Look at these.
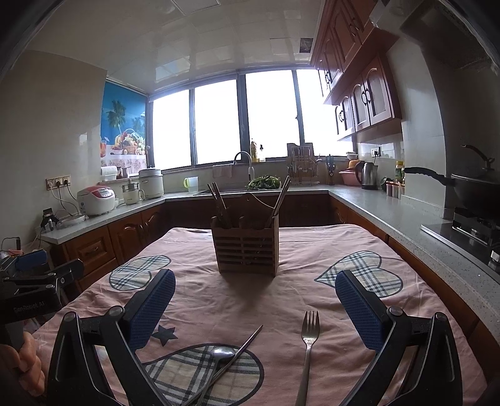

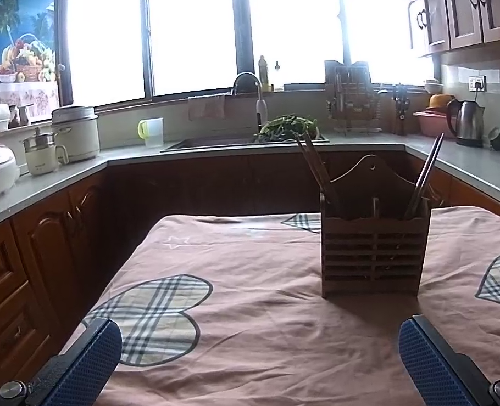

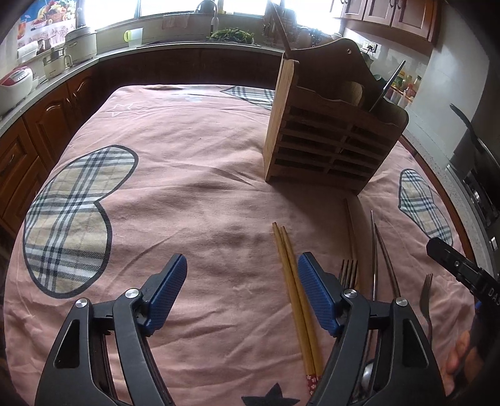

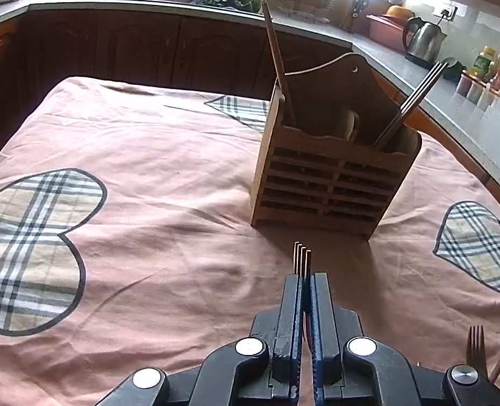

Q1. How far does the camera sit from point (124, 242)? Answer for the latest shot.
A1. about 11.3 inches

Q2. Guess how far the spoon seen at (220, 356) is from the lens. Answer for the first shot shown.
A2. about 8.3 inches

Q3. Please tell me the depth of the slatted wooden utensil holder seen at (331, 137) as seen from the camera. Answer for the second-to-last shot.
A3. about 6.8 inches

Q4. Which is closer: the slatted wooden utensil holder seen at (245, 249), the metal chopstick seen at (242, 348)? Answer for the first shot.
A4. the metal chopstick

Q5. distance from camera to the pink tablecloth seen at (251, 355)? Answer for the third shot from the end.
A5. about 13.5 inches

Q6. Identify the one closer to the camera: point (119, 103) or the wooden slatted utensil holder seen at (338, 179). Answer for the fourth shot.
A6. the wooden slatted utensil holder seen at (338, 179)

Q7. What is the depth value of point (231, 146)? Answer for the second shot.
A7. about 60.5 inches

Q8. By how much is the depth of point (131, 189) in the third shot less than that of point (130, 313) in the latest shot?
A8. 2.1 inches

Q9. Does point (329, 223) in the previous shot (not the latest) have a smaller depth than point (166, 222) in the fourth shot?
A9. yes

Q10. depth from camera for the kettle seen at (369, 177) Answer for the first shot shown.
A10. about 52.7 inches

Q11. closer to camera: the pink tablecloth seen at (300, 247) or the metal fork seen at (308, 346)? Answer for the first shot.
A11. the metal fork

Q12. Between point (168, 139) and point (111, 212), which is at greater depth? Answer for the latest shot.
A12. point (168, 139)

